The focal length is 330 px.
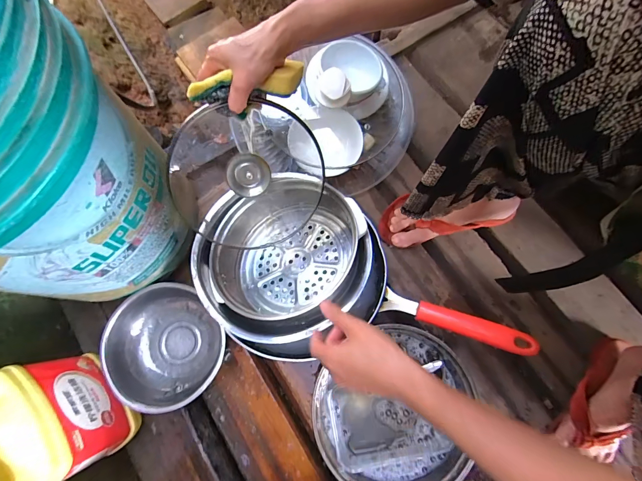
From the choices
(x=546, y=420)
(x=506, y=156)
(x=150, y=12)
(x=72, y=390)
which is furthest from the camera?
(x=150, y=12)

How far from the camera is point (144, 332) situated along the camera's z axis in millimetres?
553

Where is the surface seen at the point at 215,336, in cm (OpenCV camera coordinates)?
(-17.5, 16.0, 54.6)

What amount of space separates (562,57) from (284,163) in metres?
0.465

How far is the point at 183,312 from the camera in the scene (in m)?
0.564

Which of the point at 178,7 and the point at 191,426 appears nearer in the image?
the point at 191,426

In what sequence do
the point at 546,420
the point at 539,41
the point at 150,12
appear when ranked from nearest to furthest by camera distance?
1. the point at 539,41
2. the point at 546,420
3. the point at 150,12

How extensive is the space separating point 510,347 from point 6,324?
28.41 inches

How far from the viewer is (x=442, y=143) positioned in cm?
65.0

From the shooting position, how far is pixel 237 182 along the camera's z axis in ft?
1.603

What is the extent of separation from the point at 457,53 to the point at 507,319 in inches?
21.27

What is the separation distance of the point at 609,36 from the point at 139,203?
0.449m

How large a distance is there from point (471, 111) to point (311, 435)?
1.701ft

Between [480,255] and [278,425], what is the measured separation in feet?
1.468

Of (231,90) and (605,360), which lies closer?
(231,90)

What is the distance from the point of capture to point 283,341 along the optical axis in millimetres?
447

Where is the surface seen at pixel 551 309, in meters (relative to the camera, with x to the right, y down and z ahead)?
(0.401, 0.120, 0.571)

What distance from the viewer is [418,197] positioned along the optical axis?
392mm

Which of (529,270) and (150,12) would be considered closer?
(529,270)

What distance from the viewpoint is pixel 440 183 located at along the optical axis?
36.5cm

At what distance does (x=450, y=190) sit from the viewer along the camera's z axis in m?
0.384

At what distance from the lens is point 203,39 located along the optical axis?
5.027ft

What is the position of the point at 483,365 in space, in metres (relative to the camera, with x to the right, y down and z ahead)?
(0.270, 0.207, 0.544)
